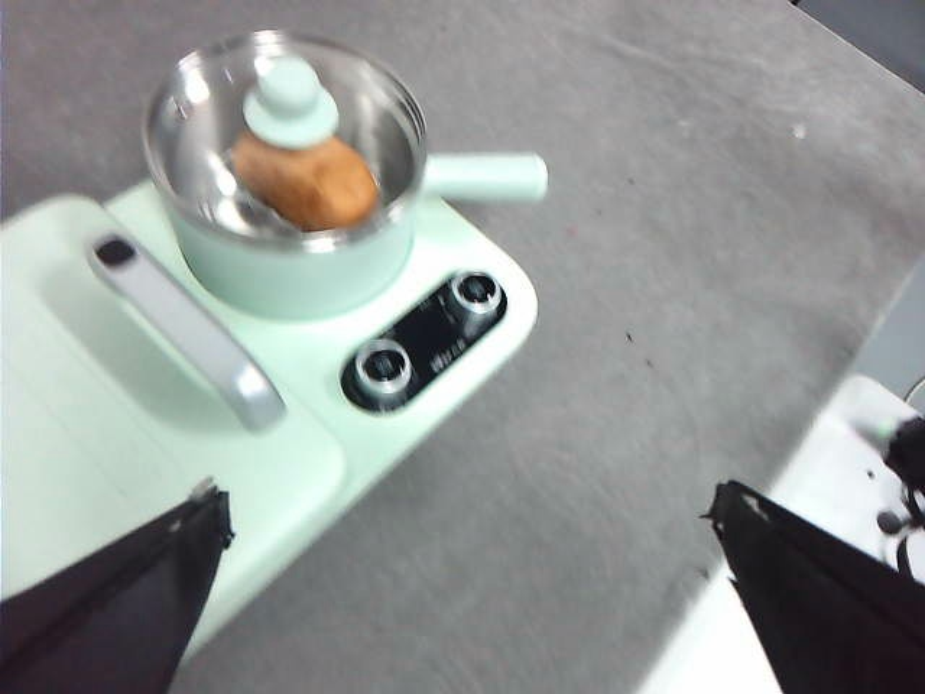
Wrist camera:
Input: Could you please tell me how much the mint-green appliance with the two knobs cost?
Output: I'm sorry, but the price can't be told from this photo.
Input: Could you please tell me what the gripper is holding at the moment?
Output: Nothing; its jaws are open and empty.
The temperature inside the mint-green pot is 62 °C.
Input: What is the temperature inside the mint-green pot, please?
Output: 62 °C
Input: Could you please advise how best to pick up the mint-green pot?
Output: Grip its side handle and keep it level.
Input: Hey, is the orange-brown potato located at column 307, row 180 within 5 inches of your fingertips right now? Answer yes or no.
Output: no
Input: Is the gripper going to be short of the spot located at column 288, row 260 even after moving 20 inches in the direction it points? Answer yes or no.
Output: no
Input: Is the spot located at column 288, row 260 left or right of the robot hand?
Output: left
